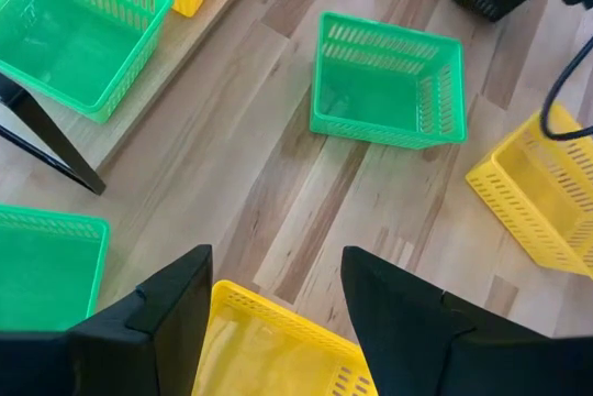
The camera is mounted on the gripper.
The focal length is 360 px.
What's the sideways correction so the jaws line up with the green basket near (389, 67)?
0.141 metres right.
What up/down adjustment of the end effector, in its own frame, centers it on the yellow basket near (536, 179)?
0.060 metres down.
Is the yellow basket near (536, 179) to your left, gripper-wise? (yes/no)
No.
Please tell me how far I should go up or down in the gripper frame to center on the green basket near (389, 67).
0.061 metres up.
